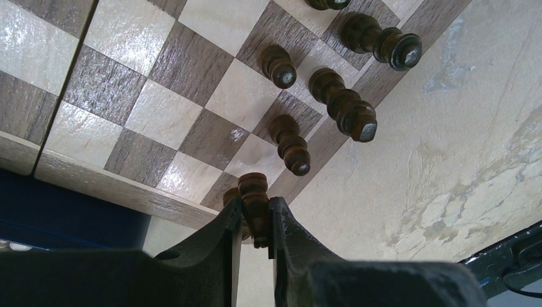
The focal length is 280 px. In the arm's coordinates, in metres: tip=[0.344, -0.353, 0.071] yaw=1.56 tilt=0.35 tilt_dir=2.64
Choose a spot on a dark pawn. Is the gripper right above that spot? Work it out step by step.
Dark pawn: at (290, 142)
Where the gripper would land: (260, 202)
Offset right in the picture ≈ 0.016 m
Offset up in the picture ≈ 0.034 m
Picture right, in the arm's axes = (cos(yaw), sin(yaw)) = (cos(1.56), sin(1.56)) = (0.011, 1.000)
Picture up, in the arm's axes = (-sin(yaw), cos(yaw)) = (-1.000, 0.011)
Move = offset right × picture right + offset up × picture up = 0.016 × (0.011, 1.000) + 0.034 × (-1.000, 0.011) = (-0.034, 0.016) m
Target = tip + move = (0.344, -0.353) + (-0.034, 0.016) = (0.310, -0.337) m
Length of the move = √((-0.034)² + 0.016²) = 0.038 m
Lined up (within 0.02 m)? 0.038 ≥ 0.02, so no
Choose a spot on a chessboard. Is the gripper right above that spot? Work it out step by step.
Chessboard: at (142, 102)
Where the gripper would land: (260, 202)
Offset right in the picture ≈ -0.056 m
Offset up in the picture ≈ 0.050 m
Picture right, in the arm's axes = (cos(yaw), sin(yaw)) = (cos(1.56), sin(1.56)) = (0.011, 1.000)
Picture up, in the arm's axes = (-sin(yaw), cos(yaw)) = (-1.000, 0.011)
Move = offset right × picture right + offset up × picture up = -0.056 × (0.011, 1.000) + 0.050 × (-1.000, 0.011) = (-0.051, -0.055) m
Target = tip + move = (0.344, -0.353) + (-0.051, -0.055) = (0.293, -0.408) m
Length of the move = √((-0.051)² + (-0.055)²) = 0.075 m
Lined up (within 0.02 m)? 0.075 ≥ 0.02, so no
